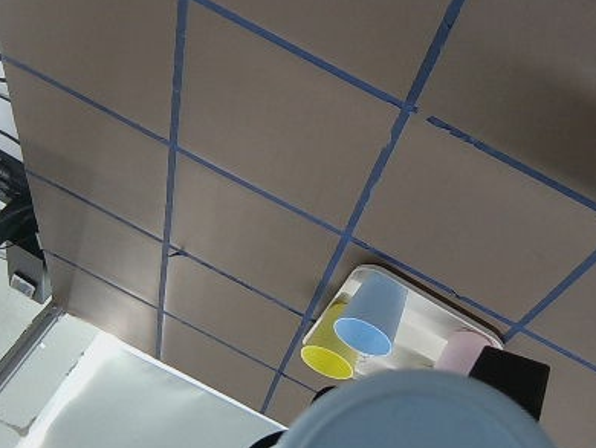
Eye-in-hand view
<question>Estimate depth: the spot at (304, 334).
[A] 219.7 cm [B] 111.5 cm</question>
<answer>[B] 111.5 cm</answer>
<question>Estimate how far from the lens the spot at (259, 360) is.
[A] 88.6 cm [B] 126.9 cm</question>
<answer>[B] 126.9 cm</answer>
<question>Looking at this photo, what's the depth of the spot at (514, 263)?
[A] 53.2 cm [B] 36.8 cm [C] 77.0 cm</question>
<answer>[C] 77.0 cm</answer>
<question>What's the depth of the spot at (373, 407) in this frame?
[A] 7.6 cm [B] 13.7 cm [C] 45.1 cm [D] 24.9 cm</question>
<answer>[B] 13.7 cm</answer>
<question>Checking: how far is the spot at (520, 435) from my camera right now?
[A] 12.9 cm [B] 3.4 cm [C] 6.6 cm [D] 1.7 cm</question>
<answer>[A] 12.9 cm</answer>
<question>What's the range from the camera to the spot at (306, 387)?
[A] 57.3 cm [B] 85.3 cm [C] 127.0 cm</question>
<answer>[C] 127.0 cm</answer>
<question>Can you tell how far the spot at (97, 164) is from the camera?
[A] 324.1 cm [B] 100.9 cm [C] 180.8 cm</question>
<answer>[B] 100.9 cm</answer>
